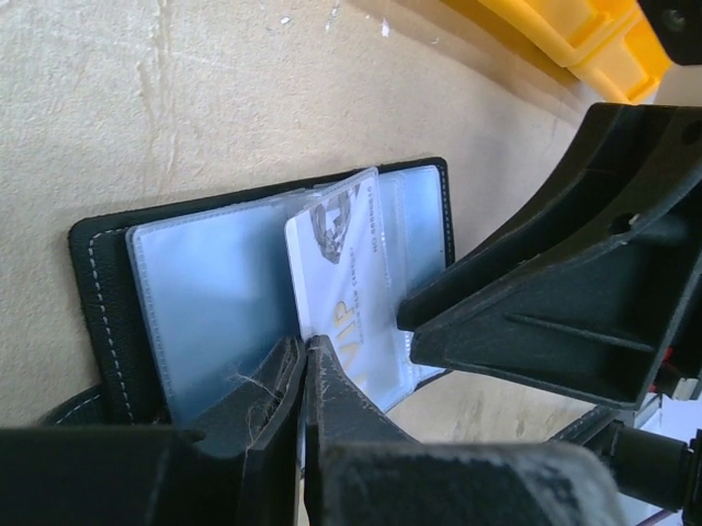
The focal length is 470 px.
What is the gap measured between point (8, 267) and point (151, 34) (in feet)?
0.225

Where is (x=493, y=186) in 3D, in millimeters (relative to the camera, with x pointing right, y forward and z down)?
(80, 269, -43)

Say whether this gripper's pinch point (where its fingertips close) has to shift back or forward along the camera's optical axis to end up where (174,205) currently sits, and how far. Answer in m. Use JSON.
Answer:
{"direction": "back", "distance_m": 0.020}

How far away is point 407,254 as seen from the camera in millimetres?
194

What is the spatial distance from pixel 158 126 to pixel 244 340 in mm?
64

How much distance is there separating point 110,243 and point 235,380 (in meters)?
0.052

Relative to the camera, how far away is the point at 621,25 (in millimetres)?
245

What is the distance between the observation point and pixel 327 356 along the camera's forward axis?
11.8 cm

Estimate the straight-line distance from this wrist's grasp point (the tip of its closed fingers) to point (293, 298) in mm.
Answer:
16

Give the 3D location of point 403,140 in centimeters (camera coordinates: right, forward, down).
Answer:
(2.2, 20.3, -5.2)

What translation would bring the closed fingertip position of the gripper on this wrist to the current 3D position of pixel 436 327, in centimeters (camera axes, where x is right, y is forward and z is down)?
(4.3, 1.8, -0.4)

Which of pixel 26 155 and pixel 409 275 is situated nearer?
pixel 26 155

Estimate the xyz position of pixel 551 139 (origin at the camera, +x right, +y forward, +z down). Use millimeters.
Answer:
(136, 325, -84)

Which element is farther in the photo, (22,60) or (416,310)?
(416,310)

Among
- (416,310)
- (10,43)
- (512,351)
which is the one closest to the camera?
(10,43)

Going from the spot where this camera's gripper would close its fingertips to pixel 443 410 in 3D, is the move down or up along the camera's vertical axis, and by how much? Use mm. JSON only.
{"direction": "down", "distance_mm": 51}

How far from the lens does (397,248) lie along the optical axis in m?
0.188

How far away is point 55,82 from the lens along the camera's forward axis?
0.105 m

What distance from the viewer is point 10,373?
0.337 feet

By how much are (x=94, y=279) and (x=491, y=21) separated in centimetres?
23.8

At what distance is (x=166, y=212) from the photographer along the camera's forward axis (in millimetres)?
124

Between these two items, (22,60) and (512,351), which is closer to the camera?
(22,60)

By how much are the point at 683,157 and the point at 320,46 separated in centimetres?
12.1

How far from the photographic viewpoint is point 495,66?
25.9 centimetres

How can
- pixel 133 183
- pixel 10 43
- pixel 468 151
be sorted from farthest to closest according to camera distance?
pixel 468 151, pixel 133 183, pixel 10 43

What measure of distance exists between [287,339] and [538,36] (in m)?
0.191

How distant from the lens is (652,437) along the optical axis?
1.439 ft
